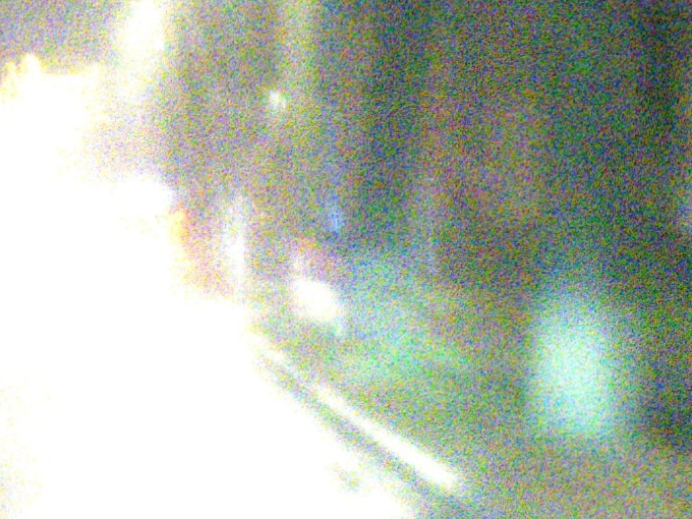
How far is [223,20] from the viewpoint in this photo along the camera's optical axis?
214 ft

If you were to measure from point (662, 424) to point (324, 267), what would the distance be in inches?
651

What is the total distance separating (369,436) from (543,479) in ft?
15.8

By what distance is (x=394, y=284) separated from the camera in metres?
28.8

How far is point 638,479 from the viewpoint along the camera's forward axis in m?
16.4

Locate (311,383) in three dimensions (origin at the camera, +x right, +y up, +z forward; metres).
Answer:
(-0.28, -1.02, 27.72)

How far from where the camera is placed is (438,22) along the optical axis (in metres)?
28.7

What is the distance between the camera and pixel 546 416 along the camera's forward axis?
70.7 feet

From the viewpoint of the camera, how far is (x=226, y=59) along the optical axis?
215 ft

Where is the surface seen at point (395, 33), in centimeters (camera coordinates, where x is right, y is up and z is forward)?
(42, 190, 2866)

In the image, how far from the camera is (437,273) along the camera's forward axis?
28.9m

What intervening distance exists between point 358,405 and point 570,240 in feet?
22.5

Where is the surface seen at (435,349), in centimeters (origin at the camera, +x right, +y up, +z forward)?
(75, -75, 2824)

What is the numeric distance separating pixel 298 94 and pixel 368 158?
6197 millimetres

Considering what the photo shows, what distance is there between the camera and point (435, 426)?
21.5 m

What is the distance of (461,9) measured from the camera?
94.5 ft
